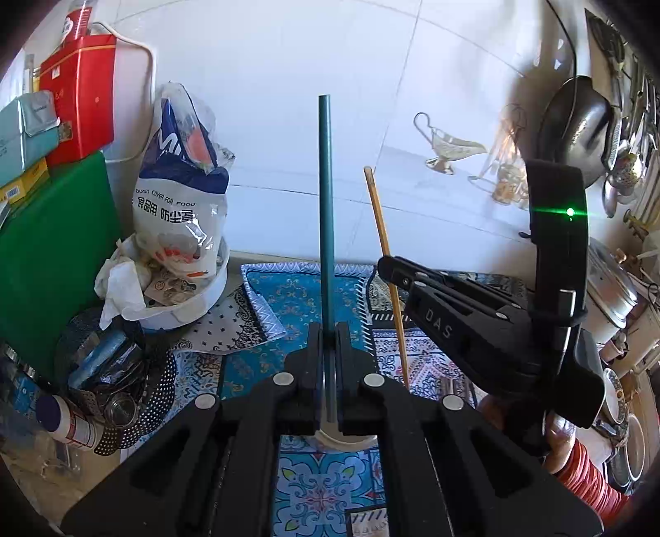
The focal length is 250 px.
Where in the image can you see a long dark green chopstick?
[326,215]

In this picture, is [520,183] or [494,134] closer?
[494,134]

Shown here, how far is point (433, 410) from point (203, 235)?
0.929 ft

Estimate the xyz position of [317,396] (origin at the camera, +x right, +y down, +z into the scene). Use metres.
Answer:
(-0.004, 0.042, 0.074)

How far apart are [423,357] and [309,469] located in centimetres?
25.5

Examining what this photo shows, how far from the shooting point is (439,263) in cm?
46.6

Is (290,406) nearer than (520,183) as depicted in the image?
Yes

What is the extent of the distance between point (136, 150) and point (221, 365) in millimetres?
355

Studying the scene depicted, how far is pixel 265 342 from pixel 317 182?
0.25 m

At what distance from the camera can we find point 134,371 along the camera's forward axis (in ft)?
0.73

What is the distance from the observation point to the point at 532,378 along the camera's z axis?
7.1 centimetres

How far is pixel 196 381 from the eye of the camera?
0.938ft

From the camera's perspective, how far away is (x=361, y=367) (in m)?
0.09

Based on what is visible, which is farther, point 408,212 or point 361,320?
point 361,320

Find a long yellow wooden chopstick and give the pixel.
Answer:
[382,231]

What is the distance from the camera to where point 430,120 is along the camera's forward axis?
0.945 ft

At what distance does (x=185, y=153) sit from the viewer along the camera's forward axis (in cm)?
19.5

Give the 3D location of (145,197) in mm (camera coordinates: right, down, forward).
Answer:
(-224, -83, 239)

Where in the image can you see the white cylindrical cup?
[347, 438]

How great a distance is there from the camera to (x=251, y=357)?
337mm
